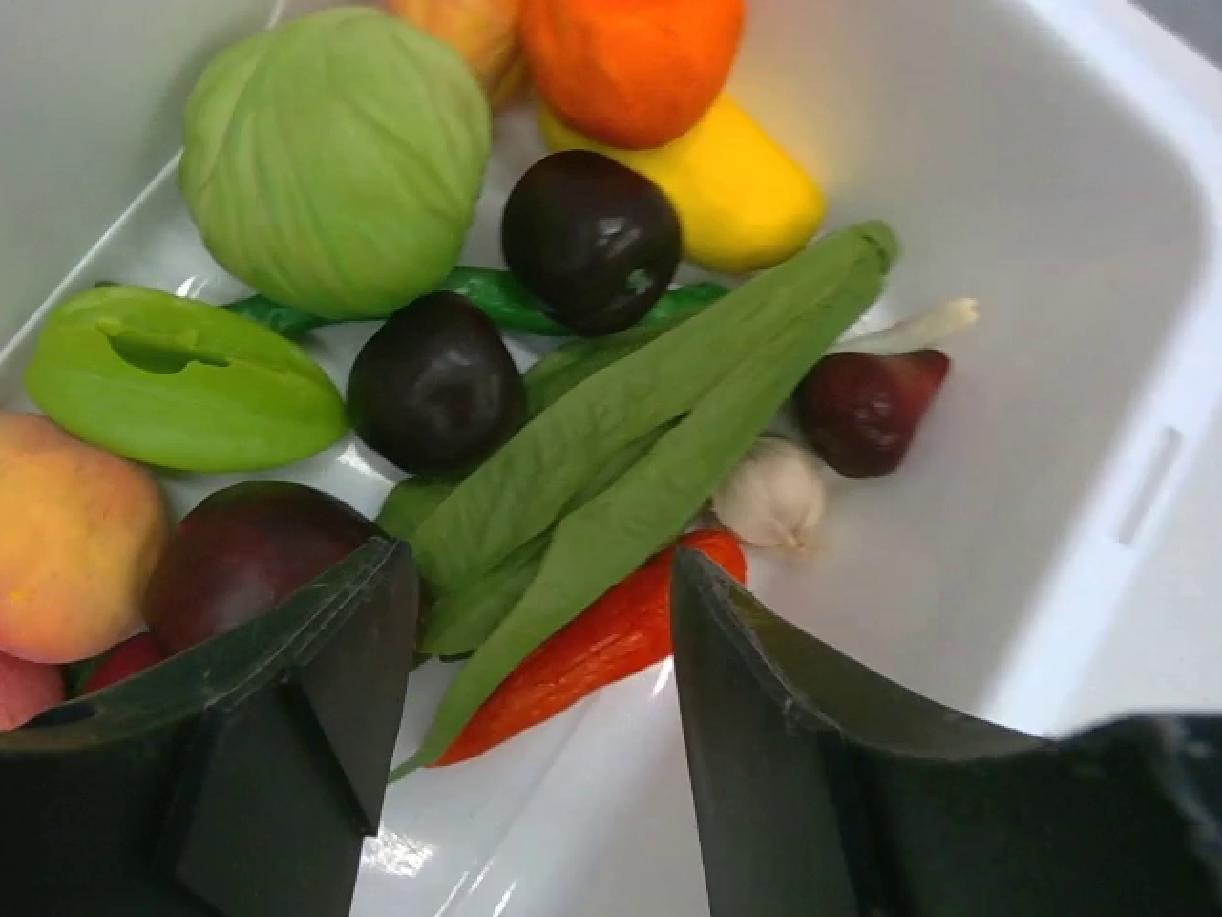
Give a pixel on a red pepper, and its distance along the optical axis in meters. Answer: (594, 648), 0.310 m
